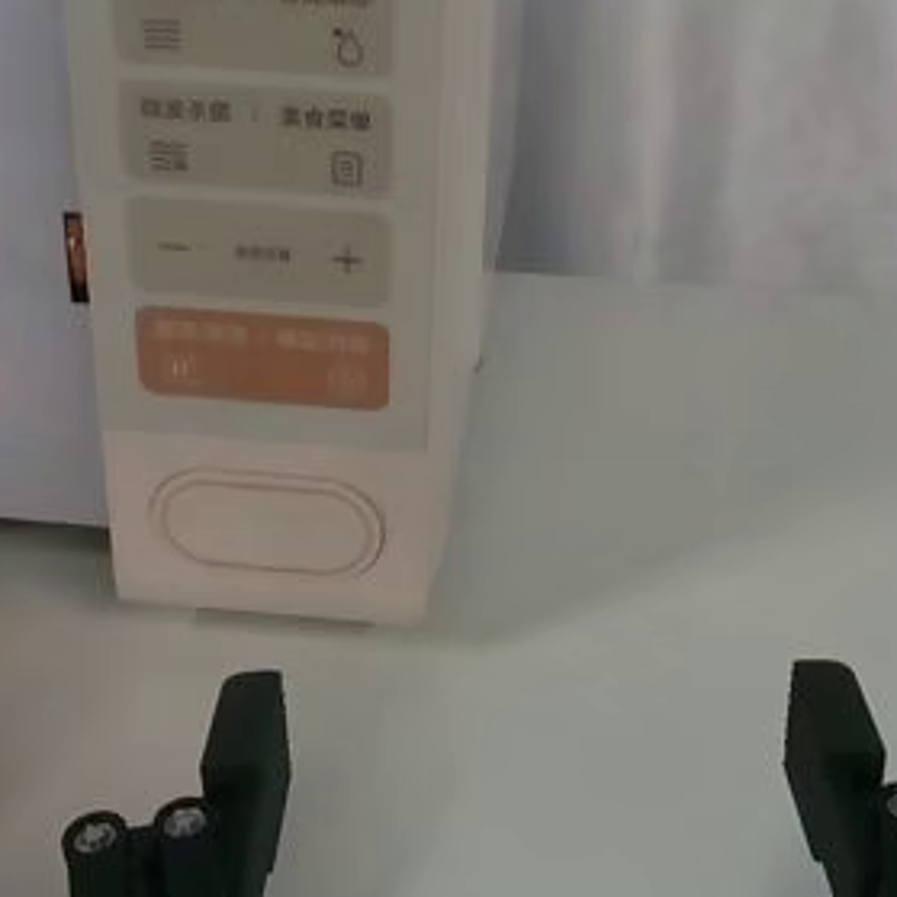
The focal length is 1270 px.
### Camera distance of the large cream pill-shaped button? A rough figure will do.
12 inches

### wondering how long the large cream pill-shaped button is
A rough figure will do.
2 inches

